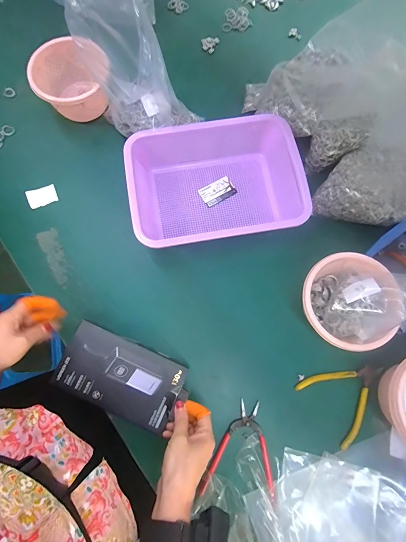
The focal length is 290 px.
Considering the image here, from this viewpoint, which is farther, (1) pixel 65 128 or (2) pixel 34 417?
(1) pixel 65 128

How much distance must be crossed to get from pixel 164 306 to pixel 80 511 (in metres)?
0.375

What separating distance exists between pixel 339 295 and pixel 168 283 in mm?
332

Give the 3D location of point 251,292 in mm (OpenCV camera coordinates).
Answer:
(107, 48, 645)

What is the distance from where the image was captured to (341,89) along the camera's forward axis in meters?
0.530

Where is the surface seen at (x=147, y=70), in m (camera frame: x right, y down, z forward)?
(-0.081, -0.293, 0.430)

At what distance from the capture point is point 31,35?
0.715 metres

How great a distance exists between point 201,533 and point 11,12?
3.629ft

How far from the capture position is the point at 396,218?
0.509 meters

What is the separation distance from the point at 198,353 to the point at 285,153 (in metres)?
0.435

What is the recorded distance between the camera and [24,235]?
1.930 feet

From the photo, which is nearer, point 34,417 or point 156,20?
point 34,417

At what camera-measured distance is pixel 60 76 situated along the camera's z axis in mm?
605

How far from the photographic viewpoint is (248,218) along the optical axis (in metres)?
0.567

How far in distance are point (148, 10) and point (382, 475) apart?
3.345 feet

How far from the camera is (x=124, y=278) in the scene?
1.951 ft

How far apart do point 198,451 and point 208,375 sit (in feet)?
0.798

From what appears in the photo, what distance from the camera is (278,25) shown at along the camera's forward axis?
2.269 feet

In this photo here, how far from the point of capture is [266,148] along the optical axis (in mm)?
582

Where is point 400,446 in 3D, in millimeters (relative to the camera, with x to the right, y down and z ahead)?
(331, 294, 493)

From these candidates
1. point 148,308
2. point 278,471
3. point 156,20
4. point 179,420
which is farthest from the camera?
point 156,20

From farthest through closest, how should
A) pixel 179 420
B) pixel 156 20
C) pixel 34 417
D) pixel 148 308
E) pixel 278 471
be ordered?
pixel 156 20, pixel 148 308, pixel 278 471, pixel 179 420, pixel 34 417

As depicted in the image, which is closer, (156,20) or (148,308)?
(148,308)
